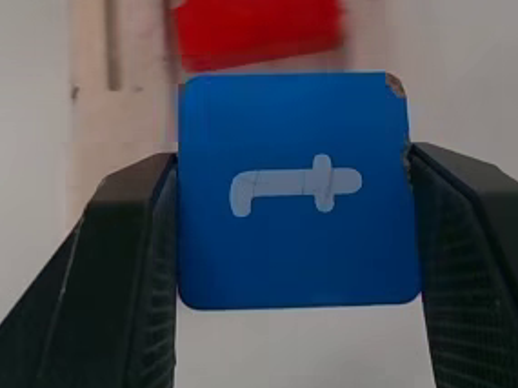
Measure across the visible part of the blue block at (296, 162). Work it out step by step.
Real span ≈ 3.1 cm
Endpoints: (295, 75), (299, 305)
Span in pixels = sqrt((299 - 295)^2 + (305 - 75)^2) = 230 px
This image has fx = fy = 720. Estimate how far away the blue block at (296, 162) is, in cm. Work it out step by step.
Depth = focal length * real span / span in pixels = 720 * 3.1 / 230 = 9.7 cm
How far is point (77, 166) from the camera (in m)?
0.132
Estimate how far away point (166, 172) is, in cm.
9.0
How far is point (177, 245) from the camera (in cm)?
9.2
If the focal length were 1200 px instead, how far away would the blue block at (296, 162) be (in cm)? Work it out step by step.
Depth = focal length * real span / span in pixels = 1200 * 3.1 / 230 = 16.2 cm
